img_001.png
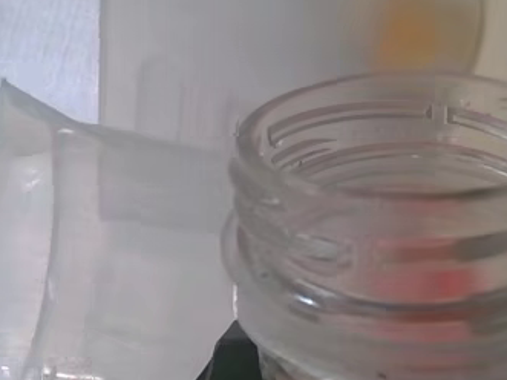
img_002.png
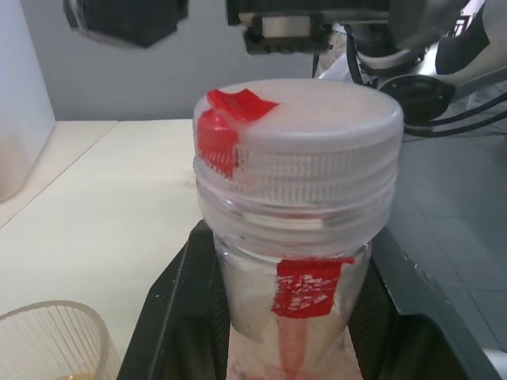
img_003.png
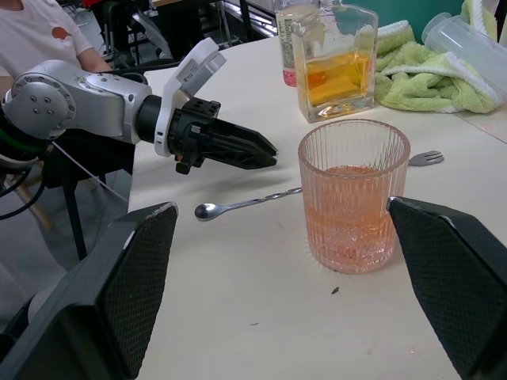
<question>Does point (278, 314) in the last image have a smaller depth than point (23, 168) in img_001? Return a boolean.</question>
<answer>true</answer>
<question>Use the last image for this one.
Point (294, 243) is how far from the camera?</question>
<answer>around 261 mm</answer>
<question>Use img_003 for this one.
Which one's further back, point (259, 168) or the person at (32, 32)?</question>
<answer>the person at (32, 32)</answer>
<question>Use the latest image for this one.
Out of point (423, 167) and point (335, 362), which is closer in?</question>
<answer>point (335, 362)</answer>
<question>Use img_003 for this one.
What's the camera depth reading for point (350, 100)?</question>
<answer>around 396 mm</answer>
